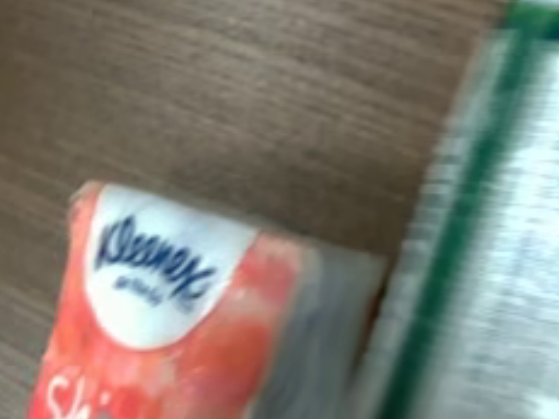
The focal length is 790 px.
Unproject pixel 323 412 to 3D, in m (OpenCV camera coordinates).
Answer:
(0.007, 0.034, 0.130)

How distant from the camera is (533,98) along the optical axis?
0.100 metres

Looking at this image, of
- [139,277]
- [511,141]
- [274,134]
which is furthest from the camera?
[274,134]

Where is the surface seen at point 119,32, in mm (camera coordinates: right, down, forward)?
(-35, -38, 171)

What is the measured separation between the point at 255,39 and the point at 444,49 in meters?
0.037

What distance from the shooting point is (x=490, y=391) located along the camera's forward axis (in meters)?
0.105

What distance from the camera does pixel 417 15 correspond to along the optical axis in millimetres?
148

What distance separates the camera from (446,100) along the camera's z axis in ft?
0.475

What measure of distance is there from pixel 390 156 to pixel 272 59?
3.1 cm

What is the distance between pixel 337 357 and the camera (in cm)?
13.0

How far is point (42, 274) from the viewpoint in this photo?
0.173m

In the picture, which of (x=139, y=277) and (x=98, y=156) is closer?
(x=139, y=277)

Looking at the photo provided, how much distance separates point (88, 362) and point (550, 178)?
0.081 m

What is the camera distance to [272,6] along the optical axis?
0.158 m

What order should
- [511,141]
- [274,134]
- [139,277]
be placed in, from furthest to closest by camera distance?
[274,134] → [139,277] → [511,141]

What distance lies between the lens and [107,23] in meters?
0.172

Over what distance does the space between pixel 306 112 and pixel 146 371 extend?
2.32 inches

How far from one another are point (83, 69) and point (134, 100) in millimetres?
15

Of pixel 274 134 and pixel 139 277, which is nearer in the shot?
pixel 139 277

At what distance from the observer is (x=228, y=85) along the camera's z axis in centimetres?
16.0

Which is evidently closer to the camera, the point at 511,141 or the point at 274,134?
the point at 511,141

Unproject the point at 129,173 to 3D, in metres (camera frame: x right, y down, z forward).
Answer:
(-0.032, -0.008, 0.167)
